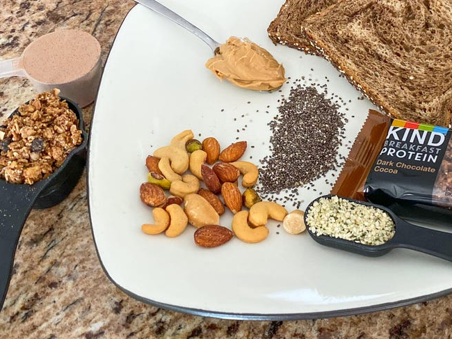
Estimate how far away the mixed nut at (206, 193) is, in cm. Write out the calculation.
Edges: (139, 190), (304, 222)
Actual size ≈ 10.3 cm
Size in pixels = sqrt((304 - 139)^2 + (222 - 190)^2) = 168 px
Focal length ≈ 640 px
Depth = focal length * actual size / size in pixels = 640 * 10.3 / 168 = 39.2 cm
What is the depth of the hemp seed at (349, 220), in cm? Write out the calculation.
Edges: (305, 212), (394, 228)
Actual size ≈ 5.2 cm
Size in pixels = sqrt((394 - 305)^2 + (228 - 212)^2) = 90 px
Depth = focal length * actual size / size in pixels = 640 * 5.2 / 90 = 37.0 cm
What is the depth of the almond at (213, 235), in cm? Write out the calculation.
Edges: (193, 238), (233, 234)
Actual size ≈ 2.3 cm
Size in pixels = sqrt((233 - 193)^2 + (238 - 234)^2) = 40 px
Depth = focal length * actual size / size in pixels = 640 * 2.3 / 40 = 36.8 cm
